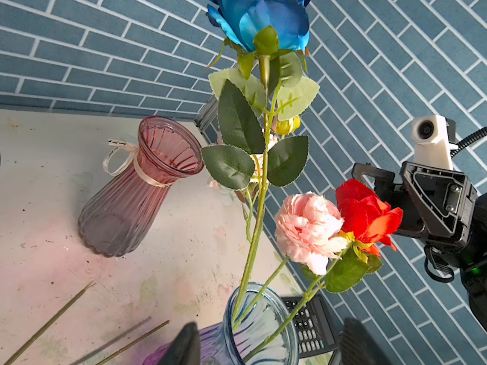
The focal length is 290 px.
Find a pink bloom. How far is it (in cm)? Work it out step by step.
Position in the image: (308, 218)
Edges: (279, 210), (341, 250)
Size in pixels = sqrt((341 - 279)**2 + (250 - 210)**2) = 74 px
Physical size ~ 7.0 cm
Distance = focal length * physical size / size in pixels = 290 * 7.0 / 74 = 27.4 cm
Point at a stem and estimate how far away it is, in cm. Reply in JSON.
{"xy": [163, 325], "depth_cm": 46.4}
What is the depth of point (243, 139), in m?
0.20
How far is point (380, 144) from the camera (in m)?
0.71
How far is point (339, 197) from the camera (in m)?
0.31
